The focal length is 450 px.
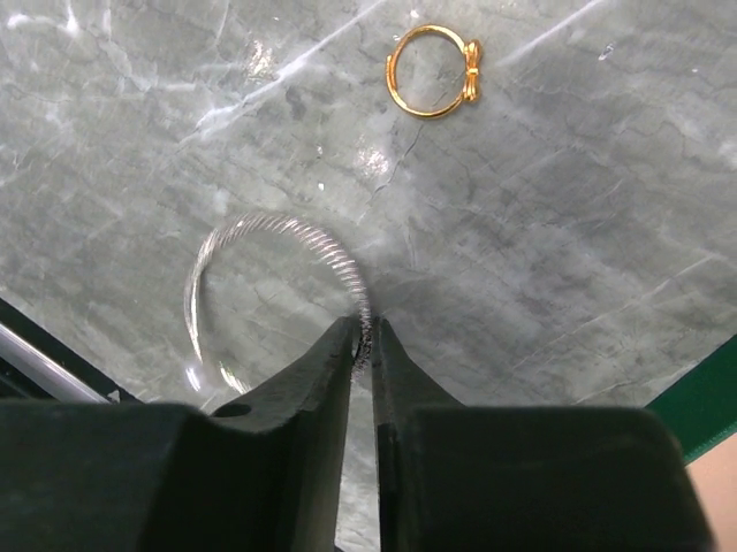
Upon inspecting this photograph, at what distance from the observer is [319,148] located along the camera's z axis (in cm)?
13.0

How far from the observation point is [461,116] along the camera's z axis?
11.8cm

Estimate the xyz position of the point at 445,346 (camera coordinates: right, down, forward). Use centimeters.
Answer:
(2.2, 2.4, 14.8)

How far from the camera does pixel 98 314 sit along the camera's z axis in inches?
6.93

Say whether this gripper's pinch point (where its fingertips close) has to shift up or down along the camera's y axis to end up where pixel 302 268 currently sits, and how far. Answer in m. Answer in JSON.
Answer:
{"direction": "up", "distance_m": 0.020}

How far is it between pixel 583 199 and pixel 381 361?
0.227 feet

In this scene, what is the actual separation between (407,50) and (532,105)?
35 mm

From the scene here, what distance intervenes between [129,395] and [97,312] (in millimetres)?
43

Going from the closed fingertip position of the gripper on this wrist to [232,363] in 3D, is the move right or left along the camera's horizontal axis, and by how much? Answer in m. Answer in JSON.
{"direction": "left", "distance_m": 0.050}

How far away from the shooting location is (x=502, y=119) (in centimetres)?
11.7

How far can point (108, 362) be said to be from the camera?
0.611ft

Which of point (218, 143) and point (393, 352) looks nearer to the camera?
point (393, 352)

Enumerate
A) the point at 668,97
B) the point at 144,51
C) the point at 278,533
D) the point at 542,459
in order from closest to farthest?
the point at 542,459
the point at 278,533
the point at 668,97
the point at 144,51

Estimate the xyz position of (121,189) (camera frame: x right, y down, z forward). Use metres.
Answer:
(-0.085, -0.028, 0.150)

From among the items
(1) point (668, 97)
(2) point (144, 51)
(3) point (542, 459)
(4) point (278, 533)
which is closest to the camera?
(3) point (542, 459)

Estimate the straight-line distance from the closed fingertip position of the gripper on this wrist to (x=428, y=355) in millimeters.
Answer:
24

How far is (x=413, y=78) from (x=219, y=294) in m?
0.10

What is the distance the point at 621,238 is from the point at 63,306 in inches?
7.89

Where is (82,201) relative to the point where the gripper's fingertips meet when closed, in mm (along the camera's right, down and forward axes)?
(-97, -43, 6)

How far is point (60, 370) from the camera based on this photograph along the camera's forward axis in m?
0.20

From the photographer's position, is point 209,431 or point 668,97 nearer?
point 209,431

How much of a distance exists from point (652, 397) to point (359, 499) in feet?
0.39

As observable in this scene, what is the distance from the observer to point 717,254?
0.390 feet

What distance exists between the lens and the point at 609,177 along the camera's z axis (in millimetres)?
117

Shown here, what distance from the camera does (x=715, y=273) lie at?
121mm

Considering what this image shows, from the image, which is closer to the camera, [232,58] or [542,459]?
[542,459]

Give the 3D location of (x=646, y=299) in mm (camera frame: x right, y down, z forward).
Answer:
(77, 7, 128)
